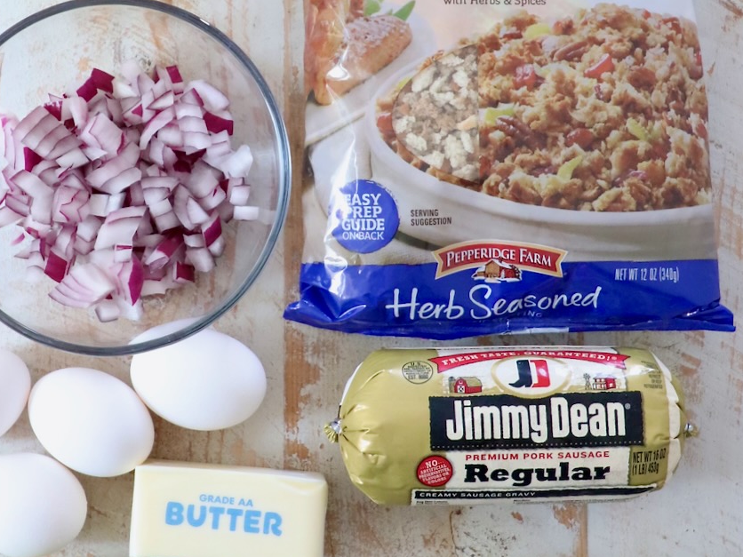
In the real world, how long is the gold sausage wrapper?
15.3 centimeters

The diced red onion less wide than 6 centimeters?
No

